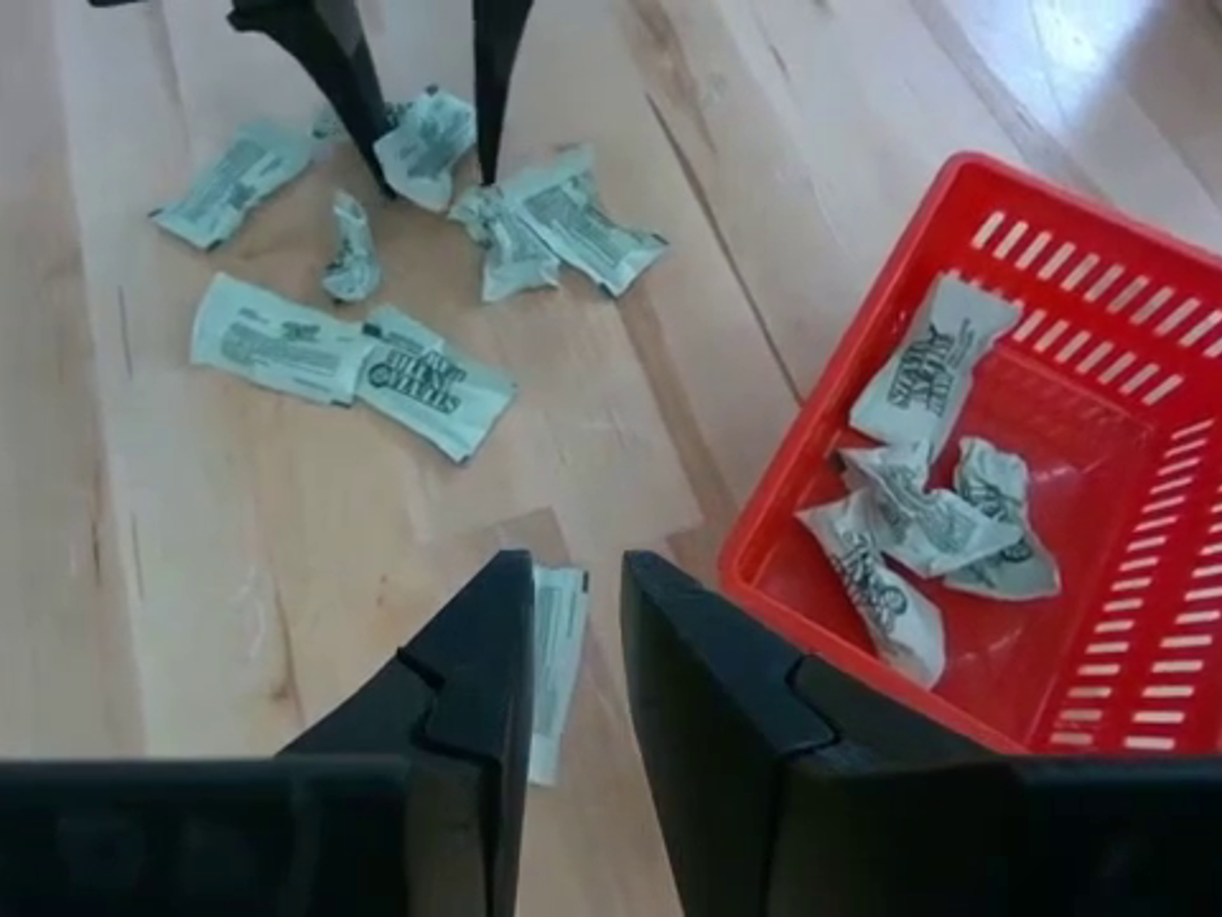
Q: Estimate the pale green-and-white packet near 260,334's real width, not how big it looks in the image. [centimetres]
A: Around 3.1 centimetres.
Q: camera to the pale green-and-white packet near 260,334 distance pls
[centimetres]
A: Around 28.2 centimetres.
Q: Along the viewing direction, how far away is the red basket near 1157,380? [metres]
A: Around 0.252 metres.
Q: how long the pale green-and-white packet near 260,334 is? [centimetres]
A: Around 6.1 centimetres.
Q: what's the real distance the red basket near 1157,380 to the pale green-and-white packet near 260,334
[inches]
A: Around 11.2 inches.
